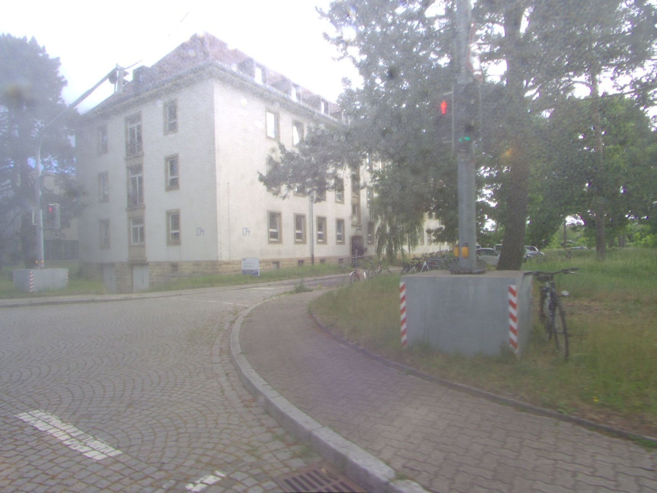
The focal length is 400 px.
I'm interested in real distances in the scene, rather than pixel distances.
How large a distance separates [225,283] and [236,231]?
614 centimetres

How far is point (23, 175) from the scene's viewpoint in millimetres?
29060

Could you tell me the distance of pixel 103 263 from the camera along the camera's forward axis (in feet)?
104

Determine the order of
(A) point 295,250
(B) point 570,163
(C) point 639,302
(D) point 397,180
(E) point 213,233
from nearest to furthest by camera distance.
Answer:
(C) point 639,302 < (B) point 570,163 < (E) point 213,233 < (D) point 397,180 < (A) point 295,250

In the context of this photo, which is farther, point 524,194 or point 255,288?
point 255,288

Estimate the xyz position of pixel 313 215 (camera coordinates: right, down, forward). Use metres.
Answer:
(-1.23, -2.40, 32.11)

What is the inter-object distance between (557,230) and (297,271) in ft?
93.9

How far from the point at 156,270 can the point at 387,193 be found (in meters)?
16.6

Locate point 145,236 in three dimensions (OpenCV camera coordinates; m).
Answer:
(-14.10, -0.73, 30.73)

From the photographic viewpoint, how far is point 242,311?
1086 cm

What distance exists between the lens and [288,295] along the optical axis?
13.9 meters

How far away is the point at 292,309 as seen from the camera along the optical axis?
10374 mm

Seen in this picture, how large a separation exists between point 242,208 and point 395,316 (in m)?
19.6

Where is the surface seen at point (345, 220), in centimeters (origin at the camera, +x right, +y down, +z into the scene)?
(156, -226, 3661)

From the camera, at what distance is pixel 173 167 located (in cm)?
2690

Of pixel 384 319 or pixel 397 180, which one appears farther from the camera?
pixel 397 180

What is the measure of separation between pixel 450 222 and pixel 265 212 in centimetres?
1221

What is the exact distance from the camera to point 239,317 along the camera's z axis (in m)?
9.98

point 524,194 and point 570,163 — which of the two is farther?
point 524,194

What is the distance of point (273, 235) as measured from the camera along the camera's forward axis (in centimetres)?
2969

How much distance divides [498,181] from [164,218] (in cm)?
2083

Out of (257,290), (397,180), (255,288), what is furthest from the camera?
(397,180)

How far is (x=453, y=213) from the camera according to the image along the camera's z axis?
2972cm
